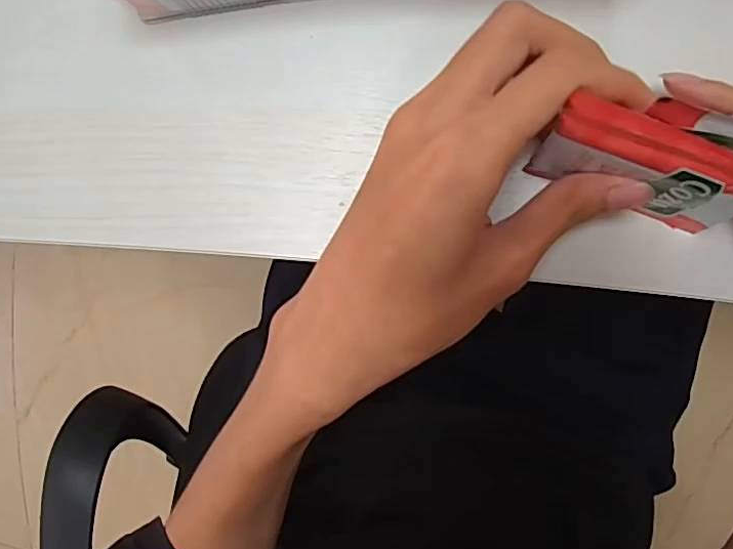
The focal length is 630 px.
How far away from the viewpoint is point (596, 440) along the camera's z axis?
1.470 feet

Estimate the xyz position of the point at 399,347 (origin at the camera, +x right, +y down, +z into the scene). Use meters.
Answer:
(0.011, 0.024, 0.207)

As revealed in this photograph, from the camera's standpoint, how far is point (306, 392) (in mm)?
222

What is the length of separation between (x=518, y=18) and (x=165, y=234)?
6.21 inches

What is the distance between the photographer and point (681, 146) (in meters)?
0.177

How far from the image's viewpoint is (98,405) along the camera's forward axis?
1.635 ft

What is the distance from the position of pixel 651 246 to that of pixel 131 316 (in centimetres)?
96.8

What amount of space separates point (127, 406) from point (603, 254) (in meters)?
0.426

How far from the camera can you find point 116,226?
9.80 inches

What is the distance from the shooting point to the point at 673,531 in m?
0.984

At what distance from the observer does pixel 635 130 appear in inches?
7.02

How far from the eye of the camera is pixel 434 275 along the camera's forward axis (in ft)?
0.633

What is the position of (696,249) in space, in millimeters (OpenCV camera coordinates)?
(136, -12, 236)

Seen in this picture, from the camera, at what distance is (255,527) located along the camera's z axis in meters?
0.296

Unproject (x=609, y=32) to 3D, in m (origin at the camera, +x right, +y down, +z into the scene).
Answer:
(0.097, -0.103, 0.234)
